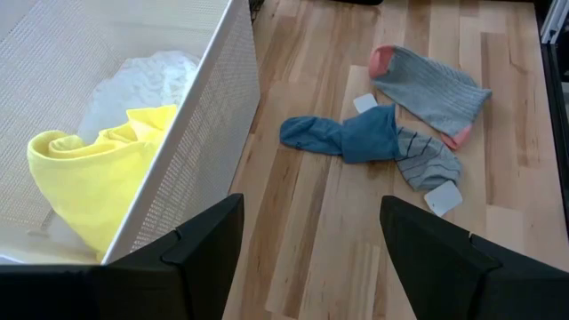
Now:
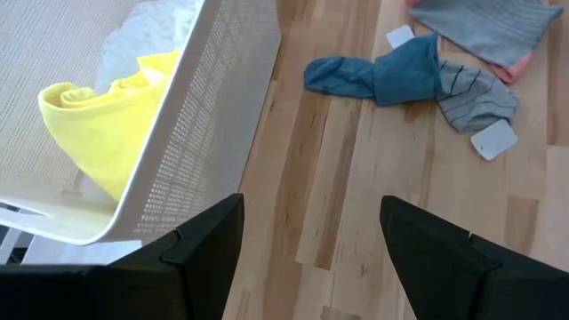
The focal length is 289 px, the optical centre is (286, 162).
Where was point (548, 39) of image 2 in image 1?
[483, 115]
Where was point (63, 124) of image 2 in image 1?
[49, 172]
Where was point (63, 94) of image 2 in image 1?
[52, 142]
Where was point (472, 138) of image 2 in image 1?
[425, 196]
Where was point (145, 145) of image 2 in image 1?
[134, 201]
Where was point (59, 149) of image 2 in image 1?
[32, 190]
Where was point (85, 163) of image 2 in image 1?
[64, 208]
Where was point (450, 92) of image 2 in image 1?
[406, 154]
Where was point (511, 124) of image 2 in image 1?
[457, 185]
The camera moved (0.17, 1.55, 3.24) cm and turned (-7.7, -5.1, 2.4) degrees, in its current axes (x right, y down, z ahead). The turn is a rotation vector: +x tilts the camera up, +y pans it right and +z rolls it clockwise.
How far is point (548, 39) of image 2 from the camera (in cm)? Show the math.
Match in image 1: (483, 115)
Lens distortion: small
Corrected for the turn = (483, 115) rotated by (7.7, 5.1, -2.4) degrees = (528, 59)
Disparity in x = 528 - 548 = -20 px
Pixels from centre = 528 - 286 = 242 px
Depth = (focal length × move right - pixels from centre × move ahead) / disparity = (289 × 0.17 - 242 × 3.24) / (-20) = (49.13 - 784.08) / (-20) = -734.95 / (-20) = 36.7 cm
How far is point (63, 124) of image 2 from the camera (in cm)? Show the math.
Match in image 1: (49, 172)
Lens distortion: small
Corrected for the turn = (49, 172) rotated by (7.7, 5.1, -2.4) degrees = (89, 142)
Disparity in x = 89 - 63 = 26 px
Pixels from centre = 89 - 286 = -197 px
Depth = (focal length × move right - pixels from centre × move ahead) / disparity = (289 × 0.17 - (-197) × 3.24) / 26 = (49.13 - (-638.28)) / 26 = 687.41 / 26 = 26.4 cm
